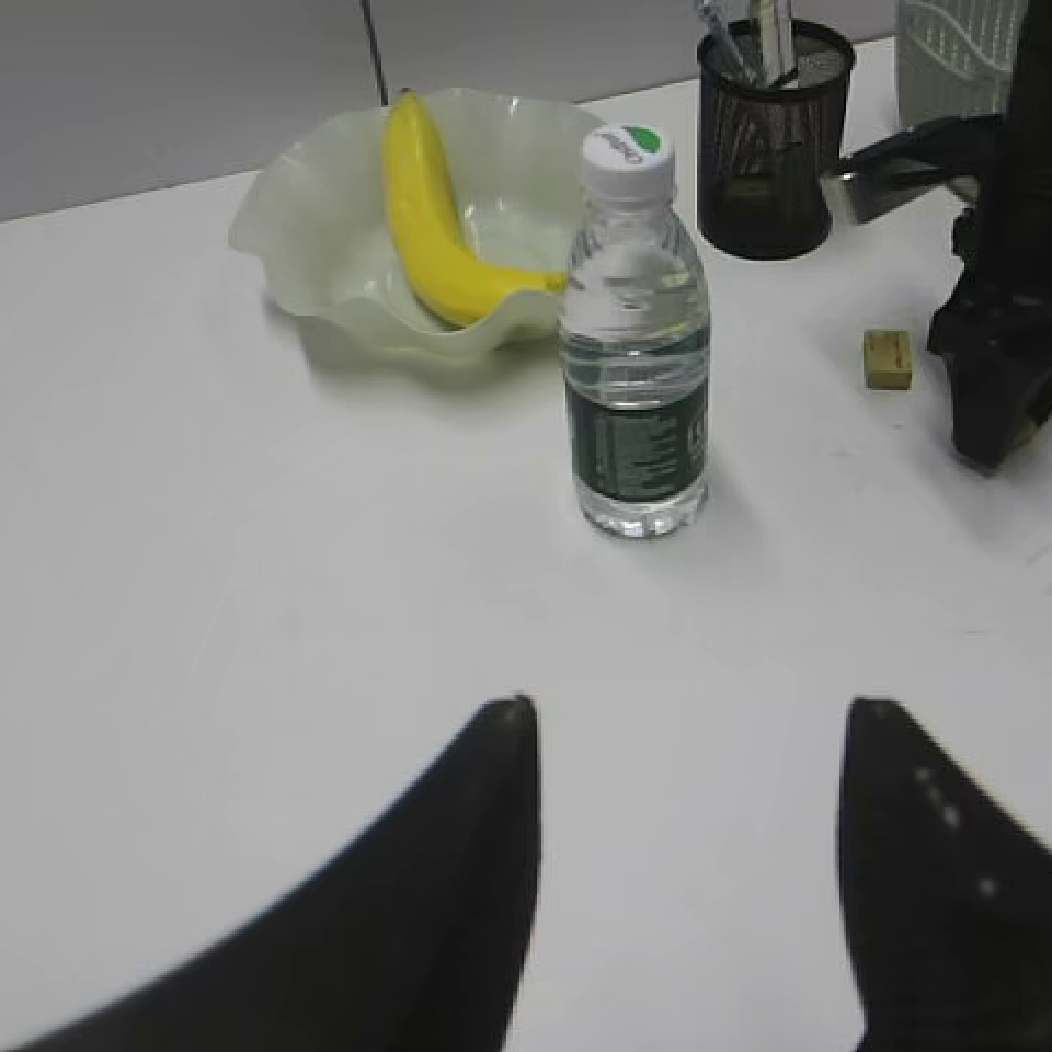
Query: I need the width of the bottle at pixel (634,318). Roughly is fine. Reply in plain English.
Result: Somewhere near 0.05 m.
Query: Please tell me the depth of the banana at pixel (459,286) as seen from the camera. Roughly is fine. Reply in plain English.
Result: Estimated at 0.53 m.
